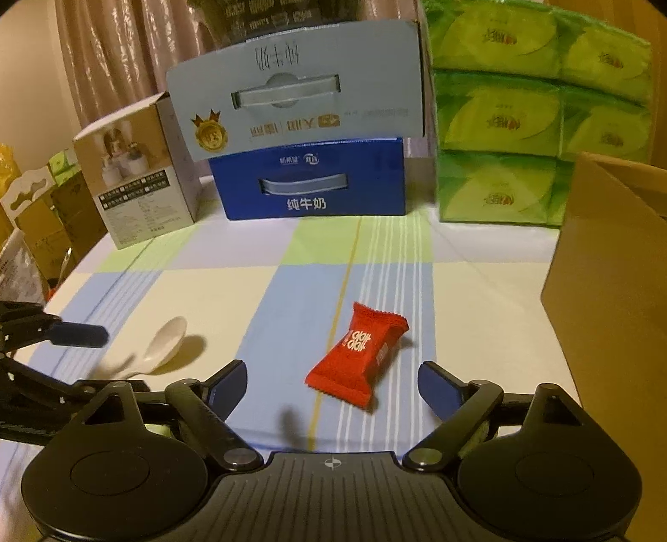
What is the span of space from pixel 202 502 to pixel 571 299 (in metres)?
0.230

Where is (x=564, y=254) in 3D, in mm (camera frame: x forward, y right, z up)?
(180, 163, 14)

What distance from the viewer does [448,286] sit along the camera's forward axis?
253 mm

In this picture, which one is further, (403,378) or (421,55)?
(421,55)

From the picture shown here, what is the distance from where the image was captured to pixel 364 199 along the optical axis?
343 millimetres

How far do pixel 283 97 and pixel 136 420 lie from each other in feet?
1.013

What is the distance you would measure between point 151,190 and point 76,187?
2.688ft

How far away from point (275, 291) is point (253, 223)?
13.7 centimetres

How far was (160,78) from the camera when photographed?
42.39 inches

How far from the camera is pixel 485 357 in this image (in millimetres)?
194

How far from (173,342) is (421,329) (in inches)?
7.40

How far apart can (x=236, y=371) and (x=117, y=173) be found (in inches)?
14.29

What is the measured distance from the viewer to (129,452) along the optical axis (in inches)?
1.86

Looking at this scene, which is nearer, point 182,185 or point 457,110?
point 457,110

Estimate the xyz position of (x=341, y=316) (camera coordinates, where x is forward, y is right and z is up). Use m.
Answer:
(0.243, 0.006, -0.035)

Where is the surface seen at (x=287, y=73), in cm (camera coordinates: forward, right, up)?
(26.7, -4.5, 19.6)

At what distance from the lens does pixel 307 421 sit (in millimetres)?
178

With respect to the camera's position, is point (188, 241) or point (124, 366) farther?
point (188, 241)

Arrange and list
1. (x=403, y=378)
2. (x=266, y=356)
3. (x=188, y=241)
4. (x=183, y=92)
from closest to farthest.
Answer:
(x=403, y=378) < (x=266, y=356) < (x=183, y=92) < (x=188, y=241)

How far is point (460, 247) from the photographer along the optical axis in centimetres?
29.1

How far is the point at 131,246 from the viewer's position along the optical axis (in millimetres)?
390

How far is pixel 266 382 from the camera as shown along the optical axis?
0.668ft

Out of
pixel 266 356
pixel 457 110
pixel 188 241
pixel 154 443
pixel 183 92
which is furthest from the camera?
pixel 188 241
